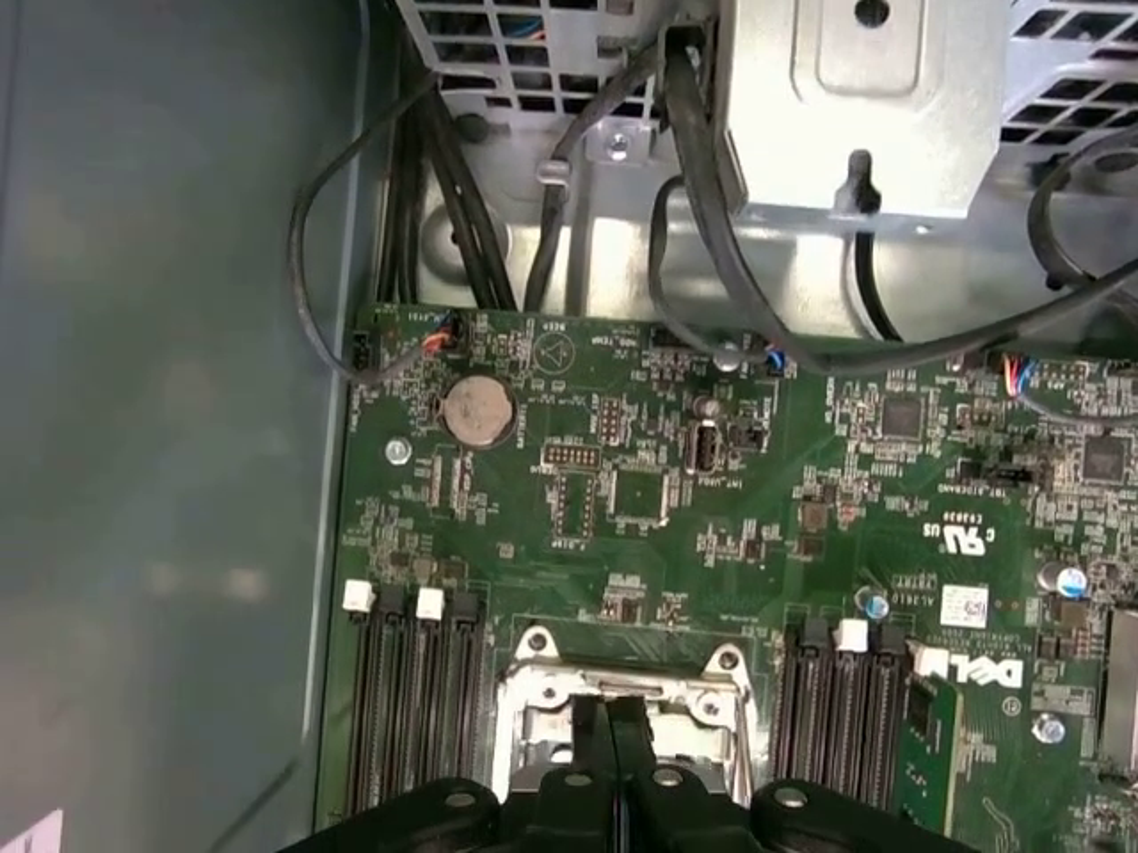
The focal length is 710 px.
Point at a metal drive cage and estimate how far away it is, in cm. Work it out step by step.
Location: (854, 107)
Edges: (717, 110), (1000, 110)
Apparent size = 1000 - 717 = 283 px
True size ≈ 4.9 cm
Depth = focal length * true size / apparent size = 710 * 4.9 / 283 = 12.3 cm
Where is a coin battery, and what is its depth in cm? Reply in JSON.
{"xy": [477, 414], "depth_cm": 20.4}
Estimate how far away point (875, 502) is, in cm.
20.4
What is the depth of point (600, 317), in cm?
22.2
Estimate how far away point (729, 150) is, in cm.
12.7
